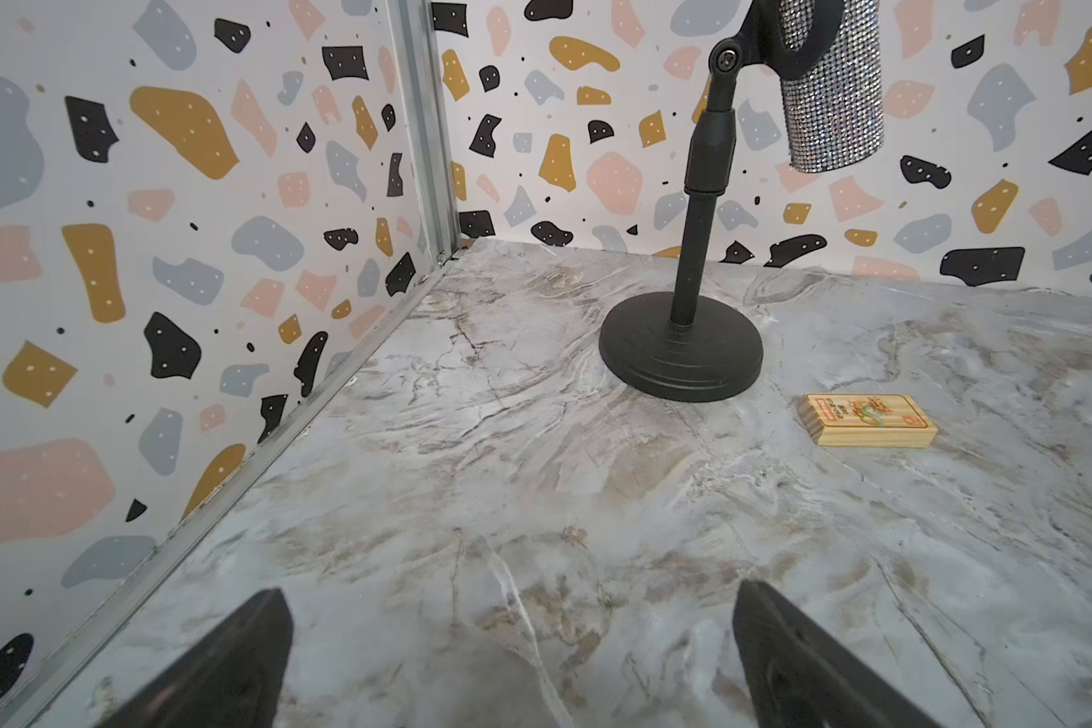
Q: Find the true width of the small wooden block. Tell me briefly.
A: It's about 3.0 cm across.
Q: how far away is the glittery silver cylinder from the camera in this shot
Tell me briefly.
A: I'd estimate 21.4 cm.
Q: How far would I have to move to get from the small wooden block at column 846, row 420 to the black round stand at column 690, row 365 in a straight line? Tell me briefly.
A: That's roughly 8.9 cm.
